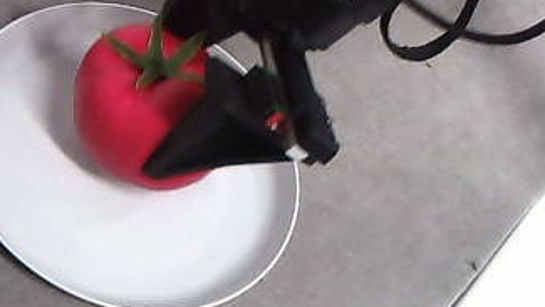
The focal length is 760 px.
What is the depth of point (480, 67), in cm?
59.8
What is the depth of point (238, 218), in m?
0.437
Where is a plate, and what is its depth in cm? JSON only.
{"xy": [133, 249], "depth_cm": 40.0}
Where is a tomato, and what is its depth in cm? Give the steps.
Pixel: (140, 79)
Edges: (140, 26), (142, 185)
Size in the image = sqrt((142 - 140)^2 + (185 - 26)^2) = 159 px
Real size: about 7.9 cm
Distance = focal length * real size / size in the image = 760 * 7.9 / 159 = 37.8 cm
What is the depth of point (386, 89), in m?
0.540
